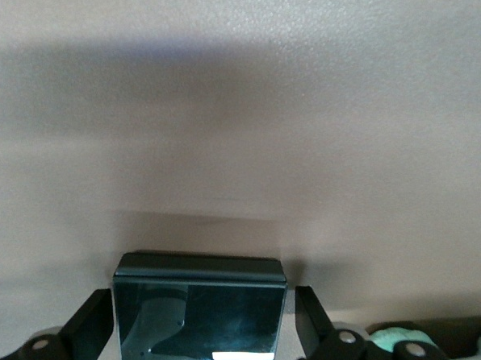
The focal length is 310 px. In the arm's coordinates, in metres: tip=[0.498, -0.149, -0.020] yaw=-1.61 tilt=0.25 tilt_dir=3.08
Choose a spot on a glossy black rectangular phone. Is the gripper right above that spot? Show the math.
Glossy black rectangular phone: pixel (201, 320)
Spot straight below the gripper: (204, 293)
Gap right in the picture ~ 0.001 m
Gap up in the picture ~ 0.012 m, ignoring height (the point only appears below the landing spot because of the viewpoint)
Picture right, in the arm's axes = (cos(yaw), sin(yaw)) = (cos(-1.61), sin(-1.61)) = (-0.039, -0.999)
Picture up, in the arm's axes = (-sin(yaw), cos(yaw)) = (0.999, -0.039)
Move = gap right * picture right + gap up * picture up = 0.001 * (-0.039, -0.999) + 0.012 * (0.999, -0.039) = (0.012, -0.001) m
New position = tip + move = (0.498, -0.149) + (0.012, -0.001) = (0.510, -0.150) m
Distance to move = sqrt(0.012**2 + (-0.001)**2) = 0.012 m
Lined up (within 0.02 m)? 0.012 < 0.02, so yes
